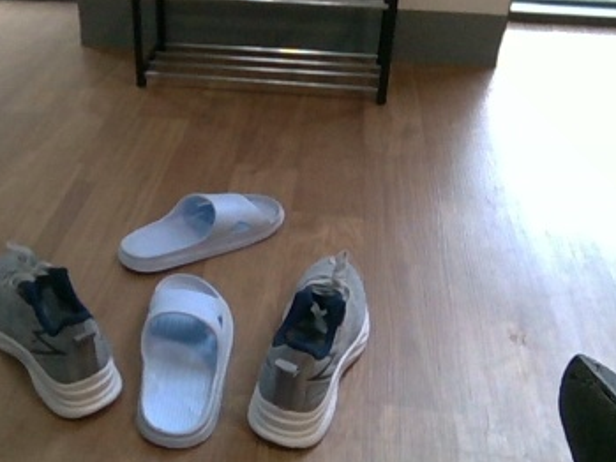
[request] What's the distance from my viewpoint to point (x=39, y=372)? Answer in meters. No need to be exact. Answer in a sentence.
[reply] Point (x=39, y=372) appears at a camera distance of 0.72m.
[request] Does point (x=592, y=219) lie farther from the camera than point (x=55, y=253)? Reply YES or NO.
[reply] YES
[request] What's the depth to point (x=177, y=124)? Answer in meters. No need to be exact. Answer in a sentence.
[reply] Measured from the camera, point (x=177, y=124) is 1.30m away.
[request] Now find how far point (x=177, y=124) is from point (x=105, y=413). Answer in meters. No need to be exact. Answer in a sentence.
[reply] As the crow flies, point (x=105, y=413) to point (x=177, y=124) is 0.69m.
